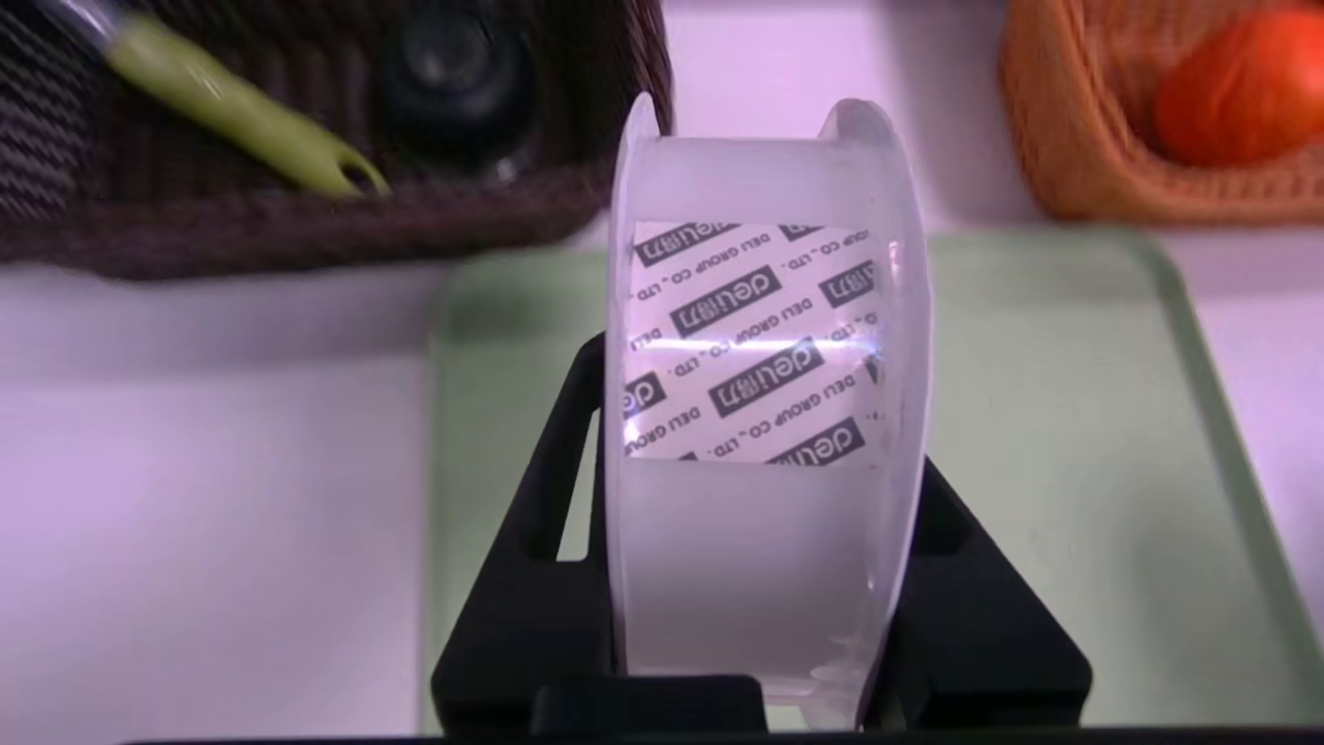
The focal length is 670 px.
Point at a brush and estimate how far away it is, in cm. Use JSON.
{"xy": [244, 120], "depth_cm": 29.6}
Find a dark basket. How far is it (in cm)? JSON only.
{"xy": [311, 221], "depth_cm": 22.6}
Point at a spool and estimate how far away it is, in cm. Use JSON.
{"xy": [755, 569], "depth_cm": 8.0}
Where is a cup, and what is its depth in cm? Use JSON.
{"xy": [449, 79], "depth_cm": 29.2}
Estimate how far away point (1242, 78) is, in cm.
31.4
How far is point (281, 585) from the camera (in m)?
0.279
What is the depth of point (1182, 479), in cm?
32.0
